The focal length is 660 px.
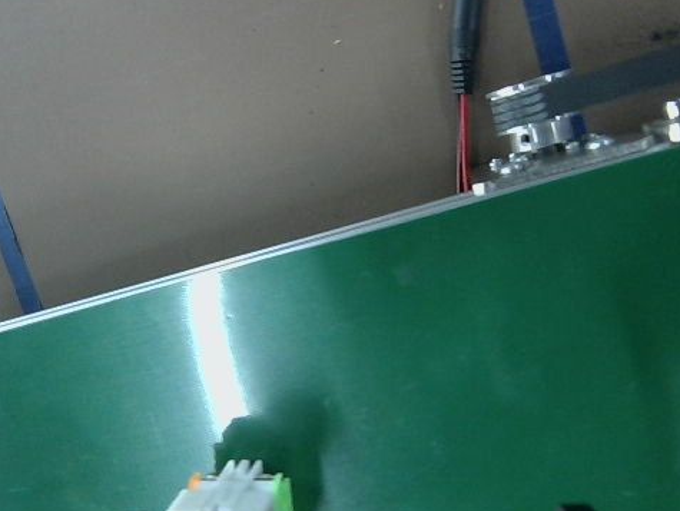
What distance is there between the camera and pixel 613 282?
0.630ft

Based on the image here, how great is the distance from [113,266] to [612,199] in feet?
0.665

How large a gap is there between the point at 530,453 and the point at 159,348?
0.404ft

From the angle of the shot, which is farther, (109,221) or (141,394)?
(109,221)

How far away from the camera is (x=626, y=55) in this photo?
0.244m

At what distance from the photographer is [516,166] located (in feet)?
0.653

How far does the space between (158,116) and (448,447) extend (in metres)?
0.173

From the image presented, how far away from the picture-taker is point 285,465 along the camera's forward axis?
0.716ft

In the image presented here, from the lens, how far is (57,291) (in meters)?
0.294

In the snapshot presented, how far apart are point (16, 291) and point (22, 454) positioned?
0.295 ft

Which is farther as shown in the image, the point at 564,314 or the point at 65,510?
the point at 65,510

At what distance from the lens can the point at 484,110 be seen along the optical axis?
25.4 centimetres

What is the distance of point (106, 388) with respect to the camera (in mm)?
225

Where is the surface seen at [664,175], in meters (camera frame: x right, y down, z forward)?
(0.087, -0.021, 0.184)

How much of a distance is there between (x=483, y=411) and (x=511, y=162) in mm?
76

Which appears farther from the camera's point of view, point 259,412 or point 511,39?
point 511,39

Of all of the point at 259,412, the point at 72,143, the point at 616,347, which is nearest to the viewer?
the point at 616,347

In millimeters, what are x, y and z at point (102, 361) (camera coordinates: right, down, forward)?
(-82, 37, 223)

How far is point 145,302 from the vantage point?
217mm

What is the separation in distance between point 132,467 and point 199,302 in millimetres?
67

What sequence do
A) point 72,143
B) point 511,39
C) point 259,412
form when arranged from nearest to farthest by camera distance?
point 259,412
point 511,39
point 72,143

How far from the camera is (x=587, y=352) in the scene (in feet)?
0.645

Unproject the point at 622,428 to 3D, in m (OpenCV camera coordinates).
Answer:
(0.083, 0.051, 0.198)
